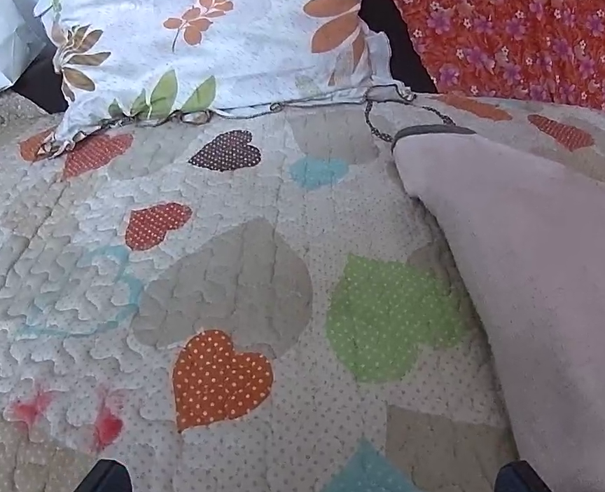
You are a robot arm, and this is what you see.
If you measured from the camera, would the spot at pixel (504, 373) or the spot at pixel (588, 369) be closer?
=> spot at pixel (588, 369)
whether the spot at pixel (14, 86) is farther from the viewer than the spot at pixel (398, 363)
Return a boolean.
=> true
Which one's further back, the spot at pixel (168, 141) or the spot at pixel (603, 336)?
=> spot at pixel (168, 141)
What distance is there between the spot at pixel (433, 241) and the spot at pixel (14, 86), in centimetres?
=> 71.5
